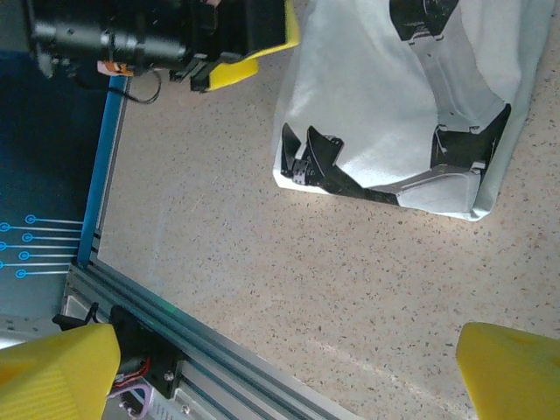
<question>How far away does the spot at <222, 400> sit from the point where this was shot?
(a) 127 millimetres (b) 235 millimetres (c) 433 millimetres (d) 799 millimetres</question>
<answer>c</answer>
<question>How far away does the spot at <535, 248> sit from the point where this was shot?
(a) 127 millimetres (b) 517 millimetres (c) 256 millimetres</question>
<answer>c</answer>
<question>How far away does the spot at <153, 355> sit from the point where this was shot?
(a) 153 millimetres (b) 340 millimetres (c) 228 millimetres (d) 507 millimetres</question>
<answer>d</answer>
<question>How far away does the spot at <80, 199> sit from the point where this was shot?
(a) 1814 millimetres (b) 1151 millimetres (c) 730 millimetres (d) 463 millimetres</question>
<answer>c</answer>
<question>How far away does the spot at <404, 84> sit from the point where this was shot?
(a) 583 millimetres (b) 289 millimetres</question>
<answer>b</answer>
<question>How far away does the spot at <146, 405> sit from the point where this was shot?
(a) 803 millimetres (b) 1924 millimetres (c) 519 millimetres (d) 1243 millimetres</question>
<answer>c</answer>
